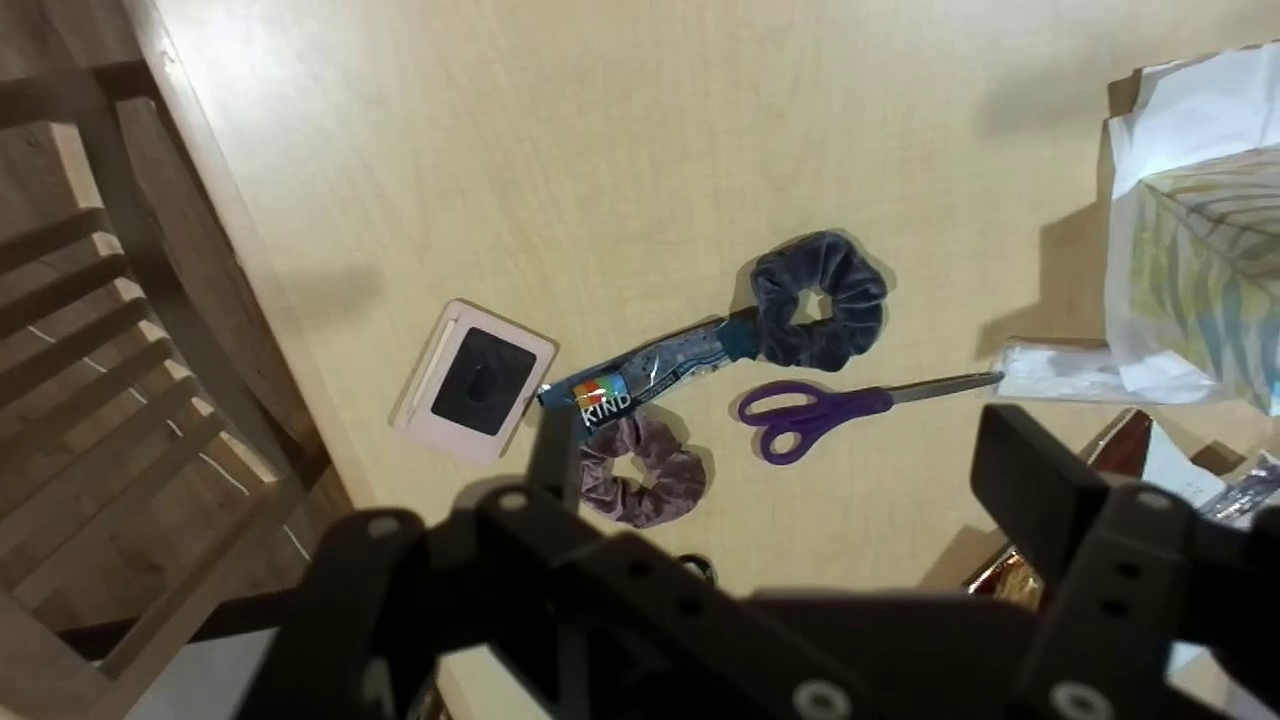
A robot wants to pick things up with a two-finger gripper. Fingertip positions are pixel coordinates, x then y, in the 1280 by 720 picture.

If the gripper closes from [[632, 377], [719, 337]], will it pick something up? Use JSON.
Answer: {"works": false, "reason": "too_narrow"}

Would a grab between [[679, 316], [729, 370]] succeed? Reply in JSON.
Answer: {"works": true}

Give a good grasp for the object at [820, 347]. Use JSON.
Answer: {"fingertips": [[669, 317], [713, 380]]}

